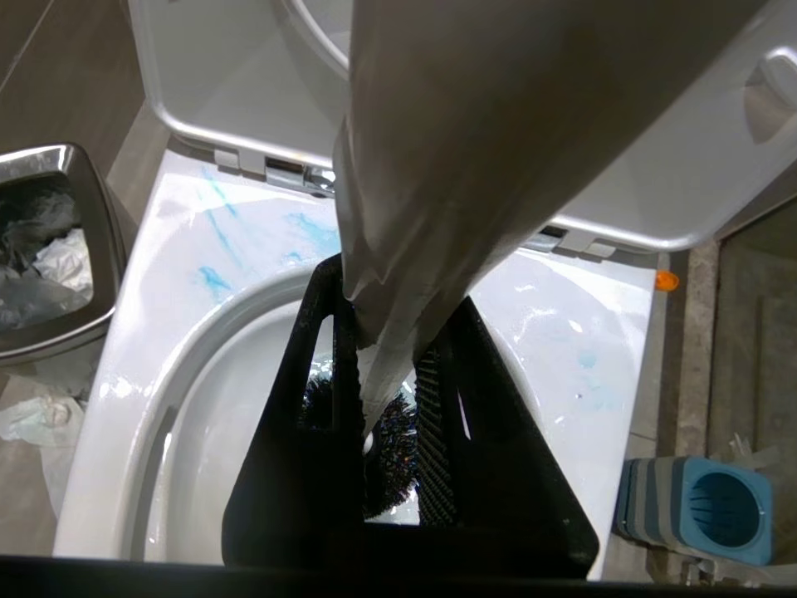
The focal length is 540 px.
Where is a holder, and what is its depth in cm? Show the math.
Pixel: (697, 506)
Edge pixels: (690, 555), (704, 458)
Span in the image = √((704 - 690)² + (555 - 458)²) = 98 px
Real span ≈ 10.9 cm
Depth = focal length × real span / span in the image = 540 × 10.9 / 98 = 60.1 cm
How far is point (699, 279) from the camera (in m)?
0.814
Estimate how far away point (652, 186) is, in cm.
33.5
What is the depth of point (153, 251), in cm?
40.8
